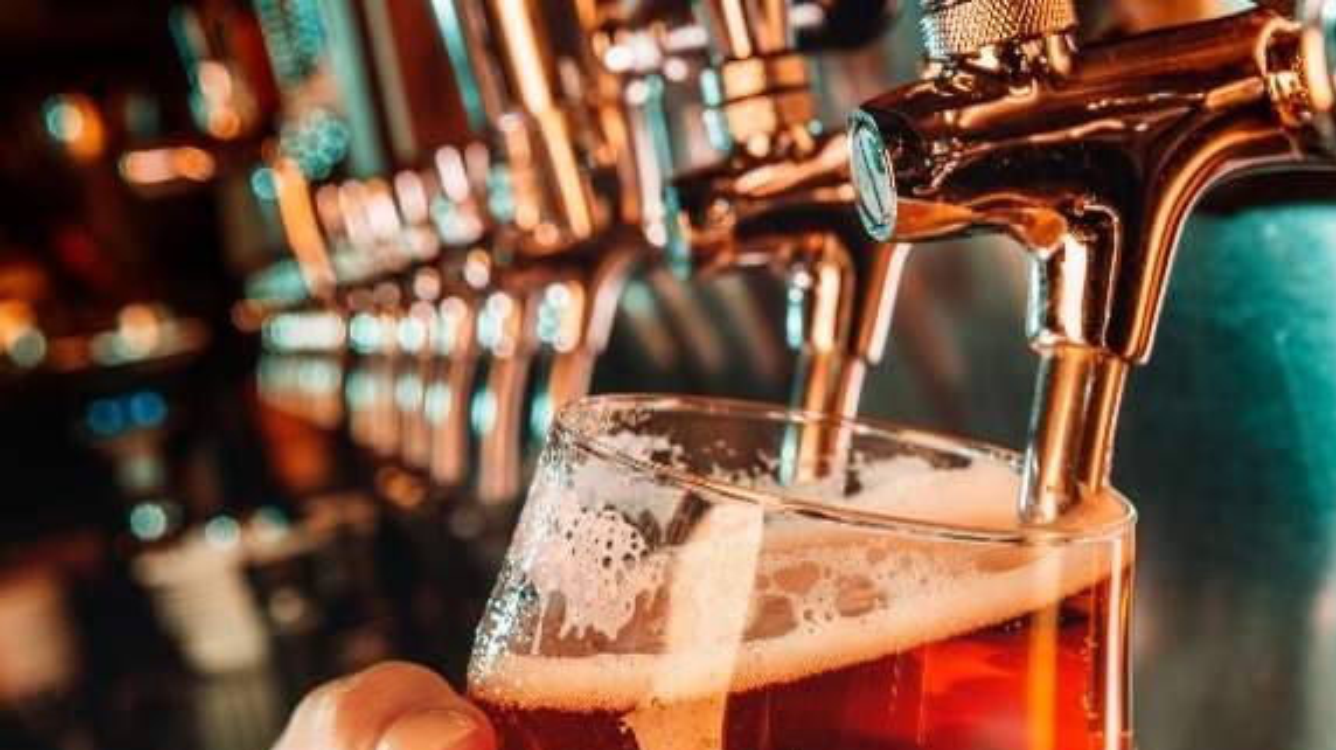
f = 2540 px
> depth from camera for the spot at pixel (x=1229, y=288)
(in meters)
Roughly 0.444 meters.
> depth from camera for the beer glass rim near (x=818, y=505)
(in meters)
Roughly 0.311 meters.
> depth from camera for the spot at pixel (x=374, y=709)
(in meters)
Roughly 0.380 meters.
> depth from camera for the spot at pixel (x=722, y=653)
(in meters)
Roughly 0.323 meters.
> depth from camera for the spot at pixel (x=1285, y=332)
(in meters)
Roughly 0.429 meters.
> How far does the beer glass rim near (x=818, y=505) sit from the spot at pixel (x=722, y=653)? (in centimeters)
Roughly 2.5 centimeters.
